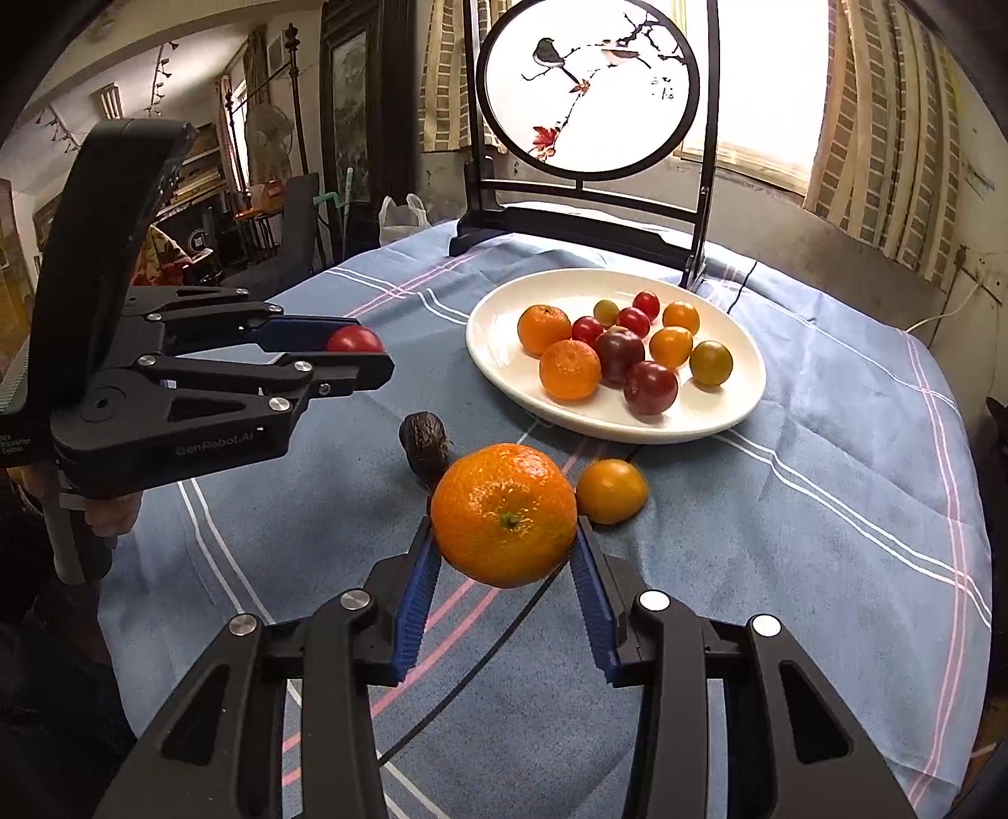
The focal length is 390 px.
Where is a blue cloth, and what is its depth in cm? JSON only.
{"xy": [835, 513], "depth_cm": 19.8}
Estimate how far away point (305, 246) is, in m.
1.68
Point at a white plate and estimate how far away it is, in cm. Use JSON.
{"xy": [698, 413], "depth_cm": 26.7}
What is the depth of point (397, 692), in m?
0.14
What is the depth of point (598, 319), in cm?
35.2
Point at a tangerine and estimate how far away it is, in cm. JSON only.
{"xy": [502, 507], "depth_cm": 10.1}
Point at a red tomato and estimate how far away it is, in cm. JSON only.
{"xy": [348, 339], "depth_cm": 16.5}
